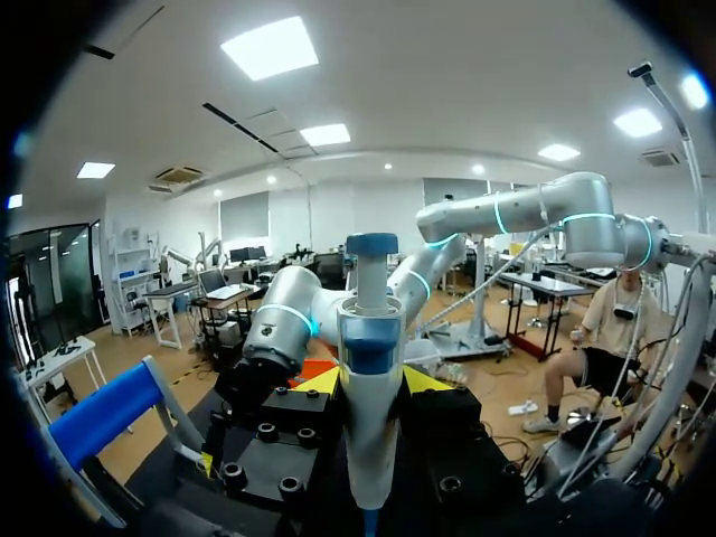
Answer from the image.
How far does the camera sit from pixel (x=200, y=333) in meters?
2.43
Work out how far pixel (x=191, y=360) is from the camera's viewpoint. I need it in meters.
2.04
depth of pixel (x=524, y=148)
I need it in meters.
2.77
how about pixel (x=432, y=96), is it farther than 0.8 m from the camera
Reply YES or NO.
YES
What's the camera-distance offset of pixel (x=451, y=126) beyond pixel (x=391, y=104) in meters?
0.47
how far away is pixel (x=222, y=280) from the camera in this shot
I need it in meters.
2.19
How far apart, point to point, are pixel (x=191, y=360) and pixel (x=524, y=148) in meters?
5.48
